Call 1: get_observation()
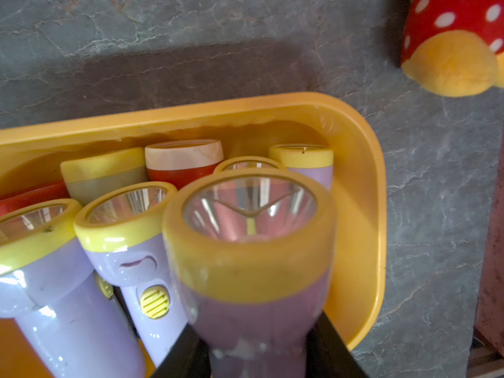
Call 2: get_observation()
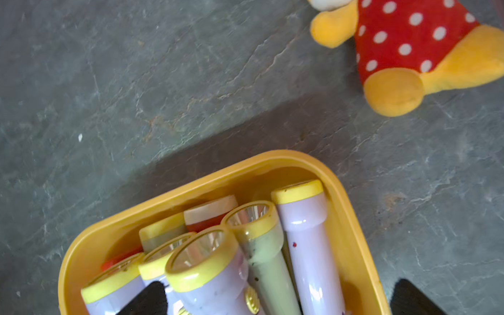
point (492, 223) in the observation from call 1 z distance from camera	0.274 metres
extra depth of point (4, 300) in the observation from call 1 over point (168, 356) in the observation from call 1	0.022 metres
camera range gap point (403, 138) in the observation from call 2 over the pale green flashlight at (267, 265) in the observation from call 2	0.032 metres
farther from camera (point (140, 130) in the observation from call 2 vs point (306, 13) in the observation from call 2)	Point (140, 130) in the observation from call 2
